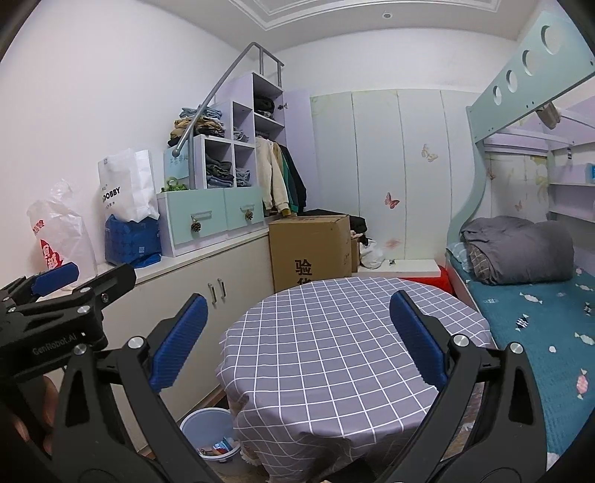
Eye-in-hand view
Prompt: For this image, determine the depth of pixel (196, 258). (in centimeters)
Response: 91.4 cm

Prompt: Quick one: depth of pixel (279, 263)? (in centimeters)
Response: 141.8 cm

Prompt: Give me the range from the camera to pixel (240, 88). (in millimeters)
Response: 1453 mm

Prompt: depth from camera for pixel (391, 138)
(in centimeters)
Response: 166.0 cm

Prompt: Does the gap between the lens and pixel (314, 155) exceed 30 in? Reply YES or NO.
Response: YES

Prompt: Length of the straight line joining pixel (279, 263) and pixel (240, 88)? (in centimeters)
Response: 130.4 cm

